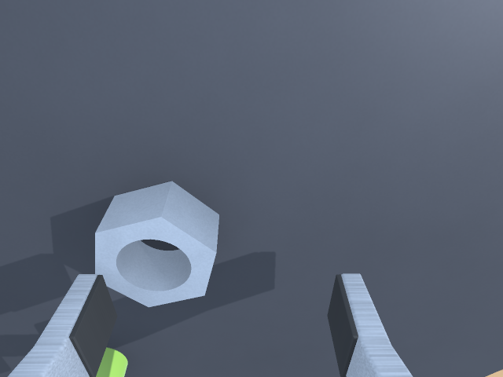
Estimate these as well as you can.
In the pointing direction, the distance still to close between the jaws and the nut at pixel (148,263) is 12 mm.
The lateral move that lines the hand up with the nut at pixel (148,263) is 29 mm left.
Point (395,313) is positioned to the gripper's right.
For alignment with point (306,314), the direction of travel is right.
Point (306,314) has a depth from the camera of 166 mm.
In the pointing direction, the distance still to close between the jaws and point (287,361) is 21 mm.
